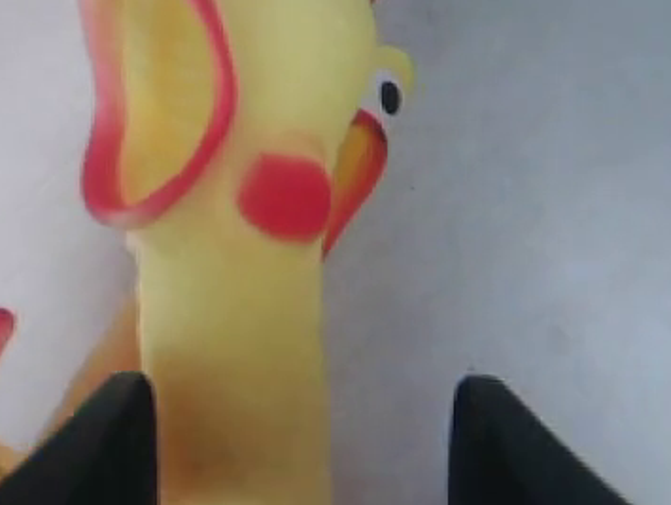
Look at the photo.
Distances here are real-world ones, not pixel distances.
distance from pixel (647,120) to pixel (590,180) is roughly 0.7 inches
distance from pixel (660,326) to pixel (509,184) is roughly 1.8 inches
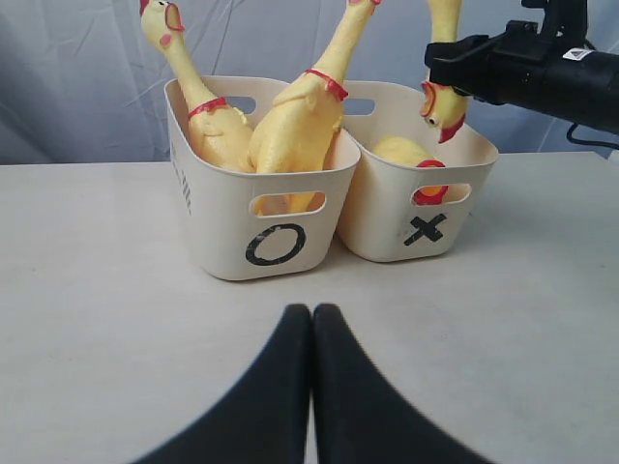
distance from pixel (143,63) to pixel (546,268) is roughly 26.0 inches
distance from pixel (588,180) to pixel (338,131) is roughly 23.4 inches
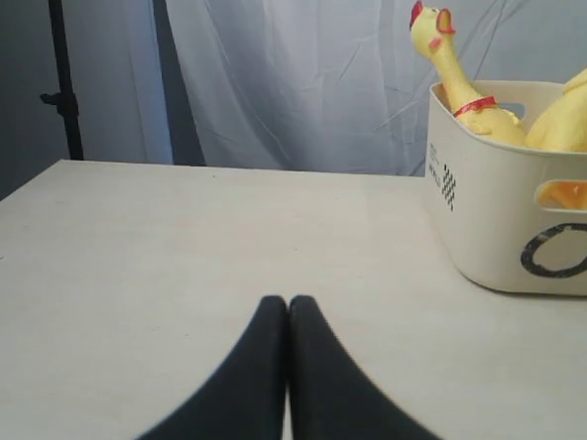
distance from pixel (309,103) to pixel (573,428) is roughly 24.6 inches
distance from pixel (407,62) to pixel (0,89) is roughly 32.0 inches
